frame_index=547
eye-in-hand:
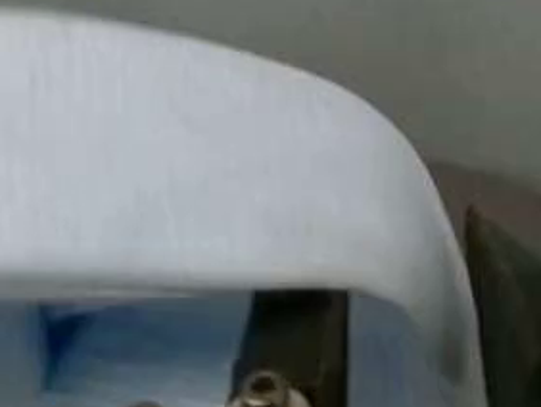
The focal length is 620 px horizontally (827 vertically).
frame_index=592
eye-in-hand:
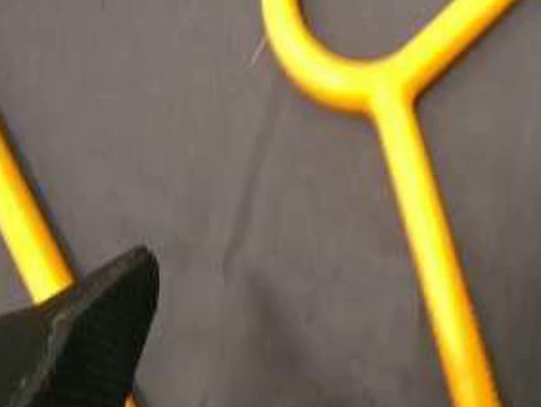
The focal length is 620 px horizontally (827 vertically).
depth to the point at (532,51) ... 18.0 cm
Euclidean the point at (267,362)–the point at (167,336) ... 2.9 cm
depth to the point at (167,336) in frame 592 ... 17.8 cm
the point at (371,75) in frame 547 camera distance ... 42.2 cm
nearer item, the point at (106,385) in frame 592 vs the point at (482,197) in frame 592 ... the point at (106,385) in frame 592
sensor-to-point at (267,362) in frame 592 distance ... 17.2 cm
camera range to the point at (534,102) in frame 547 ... 40.4 cm
